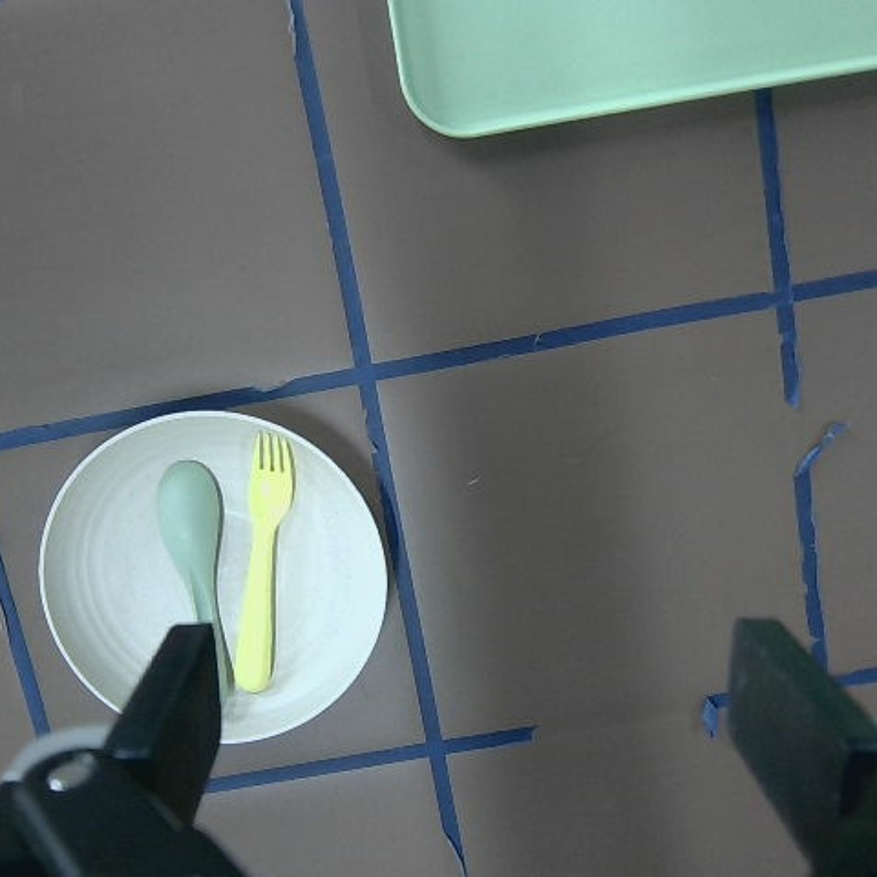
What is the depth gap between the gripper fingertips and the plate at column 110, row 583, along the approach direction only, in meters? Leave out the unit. 0.330
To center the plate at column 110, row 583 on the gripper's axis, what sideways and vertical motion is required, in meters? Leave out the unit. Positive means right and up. [-0.199, -0.121]
